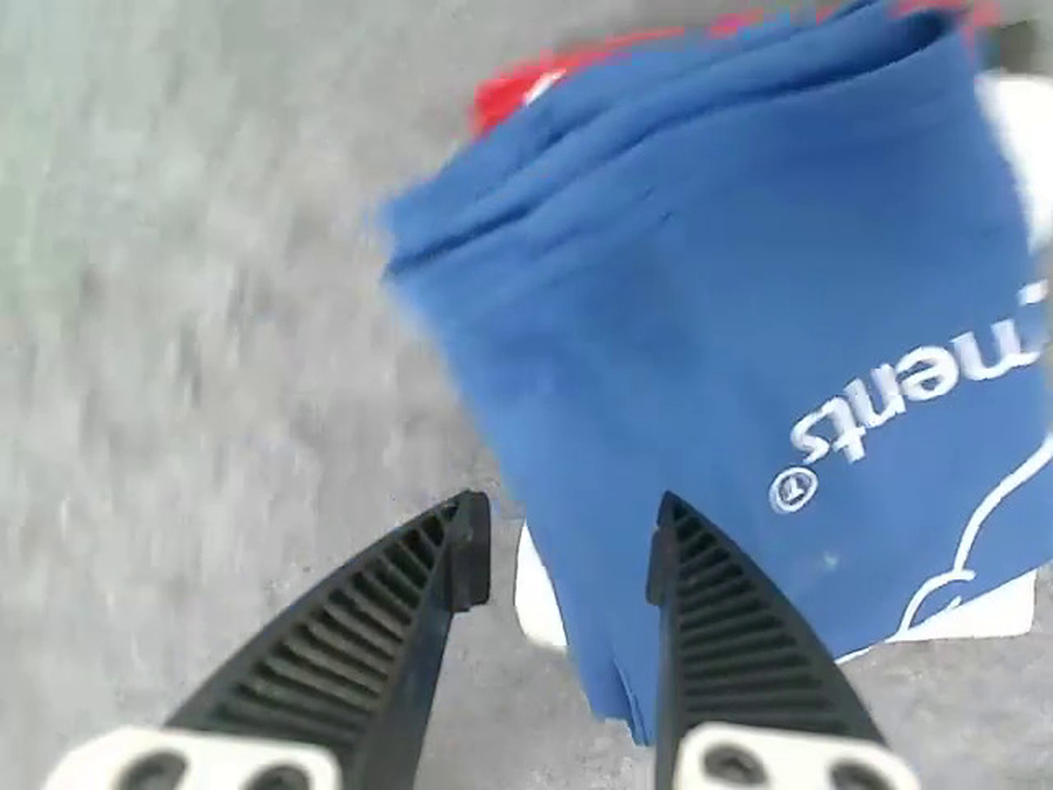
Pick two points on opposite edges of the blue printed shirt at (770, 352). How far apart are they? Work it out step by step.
Actual size ≈ 16.6 cm
Endpoints: (676, 36), (861, 654)
Size in the image = √((861 − 676)² + (654 − 36)²) = 645 px
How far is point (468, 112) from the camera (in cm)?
23.5
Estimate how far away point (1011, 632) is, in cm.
21.7
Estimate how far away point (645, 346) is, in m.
0.167
